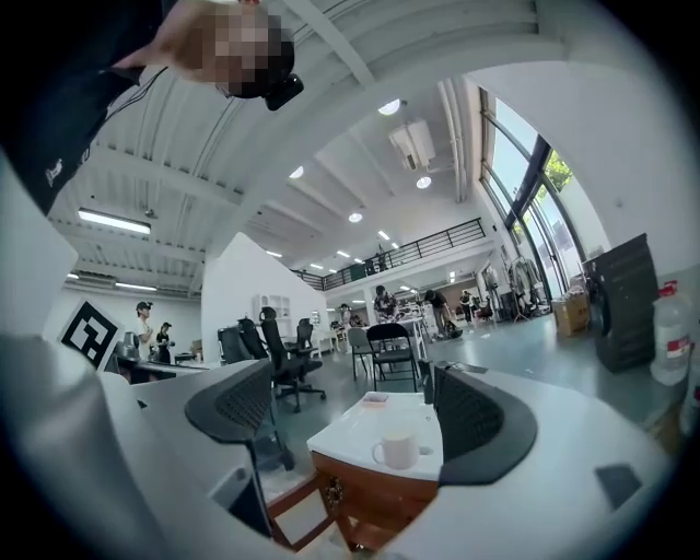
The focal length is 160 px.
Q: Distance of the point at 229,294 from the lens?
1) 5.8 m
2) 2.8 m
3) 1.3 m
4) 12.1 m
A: 2)
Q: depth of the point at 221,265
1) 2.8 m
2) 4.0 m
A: 1)
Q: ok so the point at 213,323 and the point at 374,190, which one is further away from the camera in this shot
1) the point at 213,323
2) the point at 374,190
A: 2)
